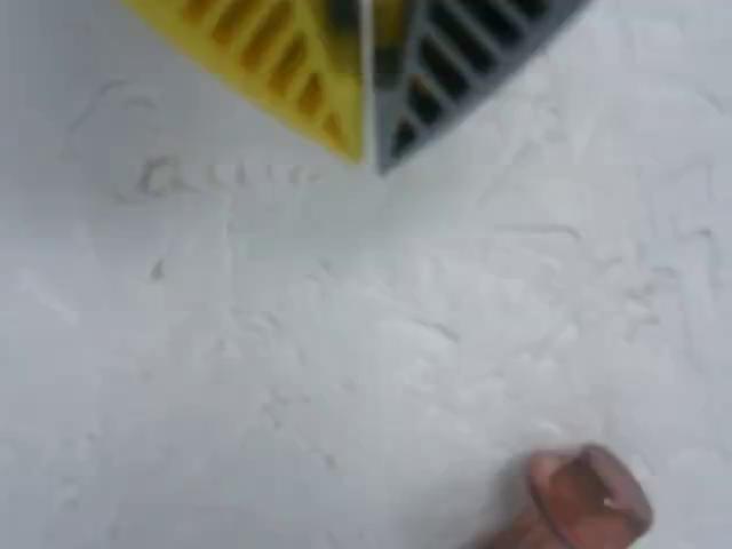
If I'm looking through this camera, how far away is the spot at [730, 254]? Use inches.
6.1 in.

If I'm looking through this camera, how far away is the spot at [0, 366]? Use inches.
5.8 in.

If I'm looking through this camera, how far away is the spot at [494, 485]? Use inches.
5.8 in.

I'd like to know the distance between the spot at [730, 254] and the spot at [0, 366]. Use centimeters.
My estimate is 21.5 cm.

